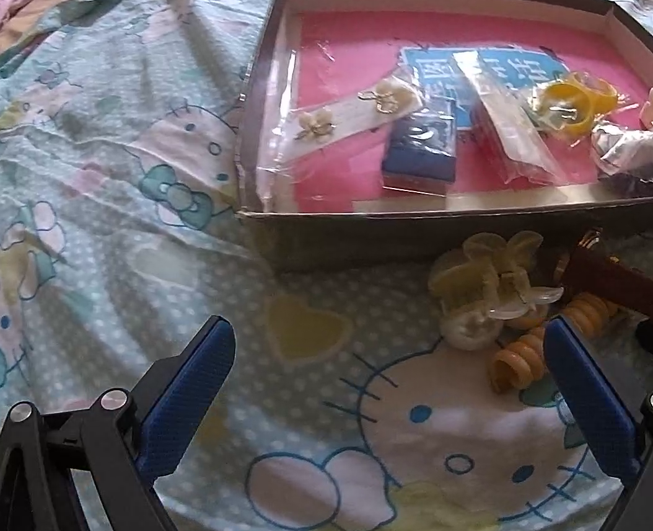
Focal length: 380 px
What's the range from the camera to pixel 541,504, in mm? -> around 99 millimeters
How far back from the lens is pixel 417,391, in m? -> around 0.123 meters
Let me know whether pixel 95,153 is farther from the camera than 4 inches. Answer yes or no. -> yes
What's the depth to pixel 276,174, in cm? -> around 15.8 centimeters
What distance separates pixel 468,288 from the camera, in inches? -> around 4.9 inches
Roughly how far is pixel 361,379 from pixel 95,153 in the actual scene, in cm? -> around 19.5 centimeters
